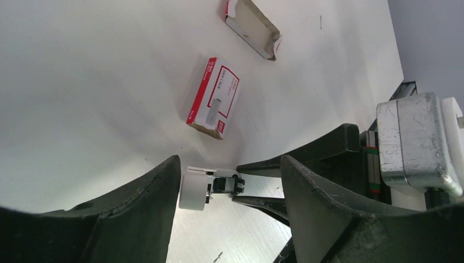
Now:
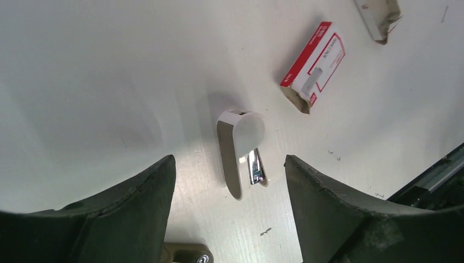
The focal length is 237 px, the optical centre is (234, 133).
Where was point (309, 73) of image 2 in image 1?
[209, 105]
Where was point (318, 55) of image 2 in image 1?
[213, 88]
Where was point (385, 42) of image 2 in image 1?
[274, 58]
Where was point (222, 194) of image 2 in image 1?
hidden
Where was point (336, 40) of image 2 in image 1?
[226, 71]
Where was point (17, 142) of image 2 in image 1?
out of view
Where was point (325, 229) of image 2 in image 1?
on the gripper
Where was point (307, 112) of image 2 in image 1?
[220, 138]
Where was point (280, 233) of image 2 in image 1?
[234, 253]
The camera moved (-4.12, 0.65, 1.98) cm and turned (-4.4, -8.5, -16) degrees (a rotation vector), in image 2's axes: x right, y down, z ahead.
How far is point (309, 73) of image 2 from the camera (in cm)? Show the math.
Same point in image 1: (209, 105)
Lens distortion: small
Without the rotation = (209, 105) rotated by (4.4, 8.5, 16) degrees = (255, 86)
Parallax in x = 255 − 309 = -54 px
Pixels from centre = 255 − 234 = 21 px
Depth = (focal length × move right − pixels from centre × move ahead) ÷ parallax = (237 × (-4.12) − 21 × 1.98) ÷ (-54) = (-976.44 − 41.58) ÷ (-54) = -1018.02 ÷ (-54) = 18.9 cm
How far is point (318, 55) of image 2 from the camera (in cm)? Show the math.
Same point in image 1: (213, 88)
Lens distortion: small
Without the rotation = (213, 88) rotated by (4.4, 8.5, 16) degrees = (264, 70)
Parallax in x = 264 − 318 = -54 px
Pixels from centre = 264 − 234 = 30 px
Depth = (focal length × move right − pixels from centre × move ahead) ÷ parallax = (237 × (-4.12) − 30 × 1.98) ÷ (-54) = (-976.44 − 59.4) ÷ (-54) = -1035.84 ÷ (-54) = 19.2 cm
